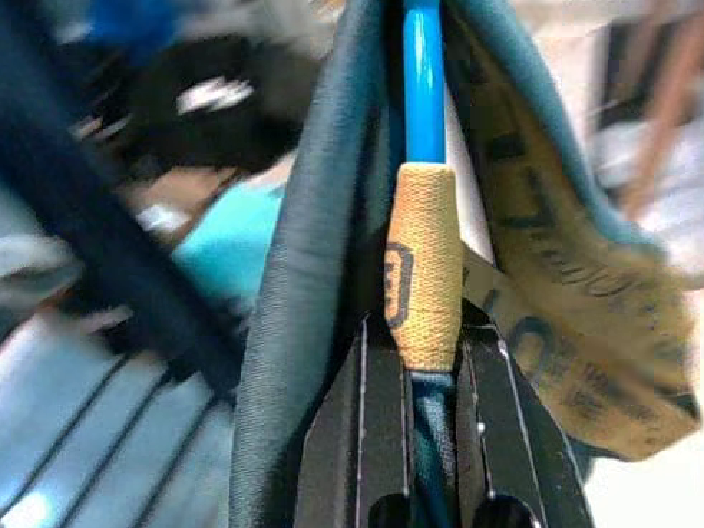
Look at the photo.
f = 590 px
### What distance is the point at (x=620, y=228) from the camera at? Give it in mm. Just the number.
141

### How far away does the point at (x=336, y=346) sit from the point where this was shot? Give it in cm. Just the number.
9.6

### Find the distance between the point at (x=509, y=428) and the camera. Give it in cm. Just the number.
7.3

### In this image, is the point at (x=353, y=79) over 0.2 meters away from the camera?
No

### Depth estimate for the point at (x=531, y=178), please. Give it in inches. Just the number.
5.0

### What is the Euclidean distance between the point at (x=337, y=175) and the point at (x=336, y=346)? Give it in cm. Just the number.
2.8

